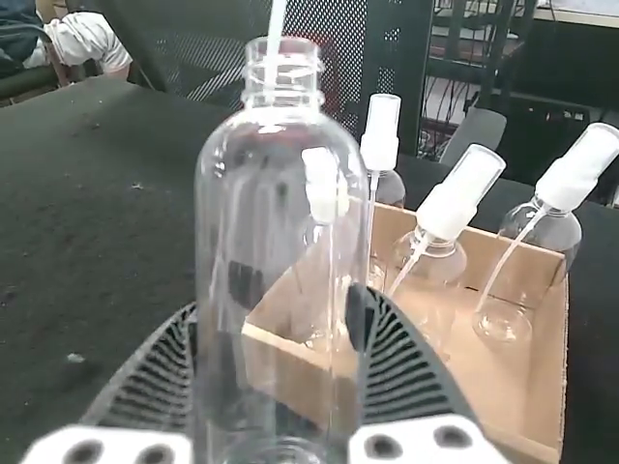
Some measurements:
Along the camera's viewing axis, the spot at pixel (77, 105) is 59.7 cm out.
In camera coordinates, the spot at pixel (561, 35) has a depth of 158.0 cm.
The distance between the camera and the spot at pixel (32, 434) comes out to 24.4 cm.
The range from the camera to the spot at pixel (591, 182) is 21.0 cm.
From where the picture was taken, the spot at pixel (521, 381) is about 25.7 cm away.
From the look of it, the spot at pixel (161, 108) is 57.5 cm from the camera.
